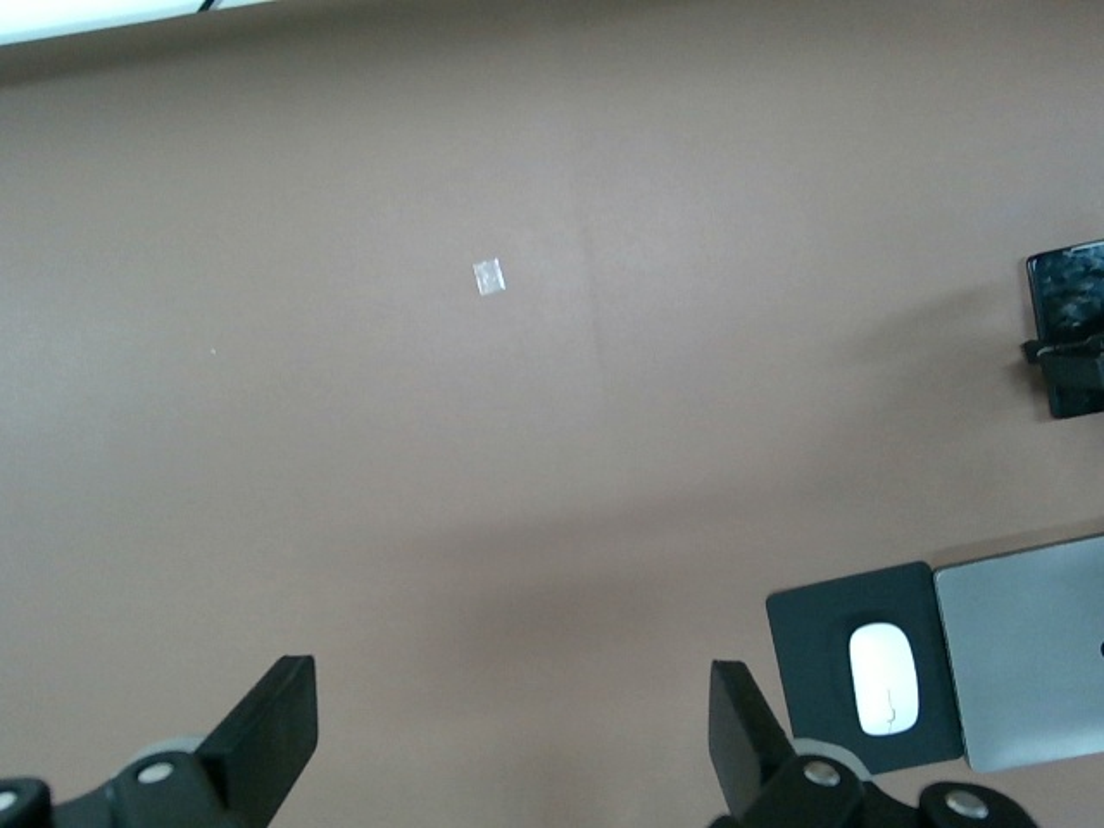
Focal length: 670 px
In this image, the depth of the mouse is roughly 25.2 in.
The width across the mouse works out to 2.3 in.
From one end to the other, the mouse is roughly 4.4 in.
